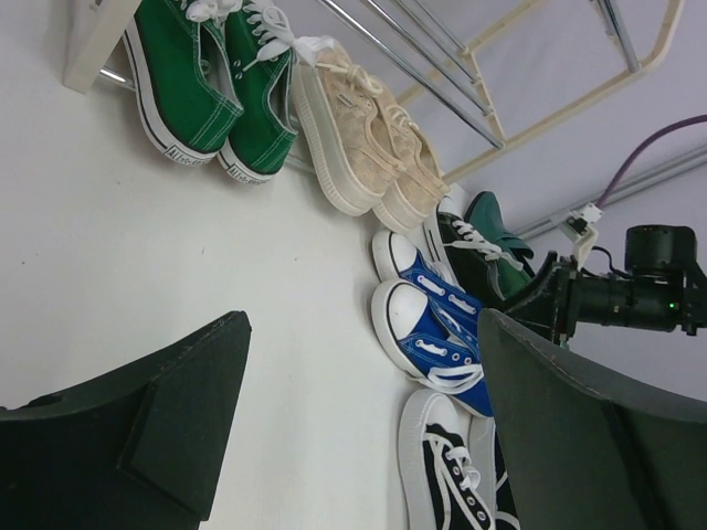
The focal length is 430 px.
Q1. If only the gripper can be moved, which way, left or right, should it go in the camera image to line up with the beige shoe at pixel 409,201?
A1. right

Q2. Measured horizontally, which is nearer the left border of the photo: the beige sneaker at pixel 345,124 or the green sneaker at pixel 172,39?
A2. the green sneaker

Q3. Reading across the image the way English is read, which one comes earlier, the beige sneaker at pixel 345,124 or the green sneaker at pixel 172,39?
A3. the green sneaker

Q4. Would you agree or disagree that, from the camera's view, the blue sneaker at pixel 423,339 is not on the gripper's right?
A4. disagree

